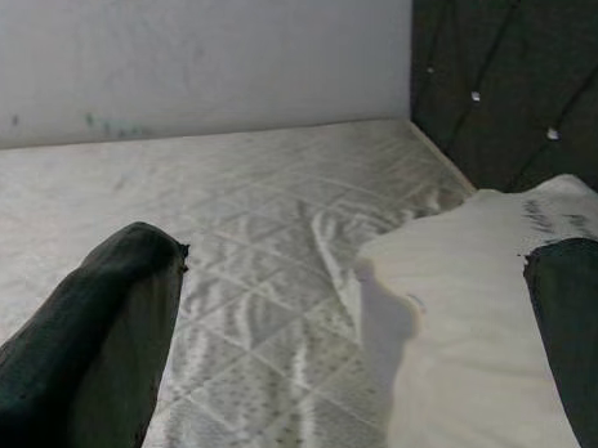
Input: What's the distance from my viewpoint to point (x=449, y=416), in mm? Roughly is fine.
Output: 372 mm
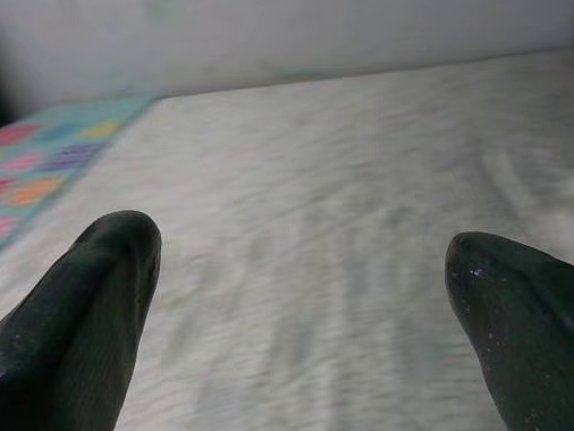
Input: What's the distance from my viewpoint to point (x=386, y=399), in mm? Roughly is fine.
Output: 477 mm
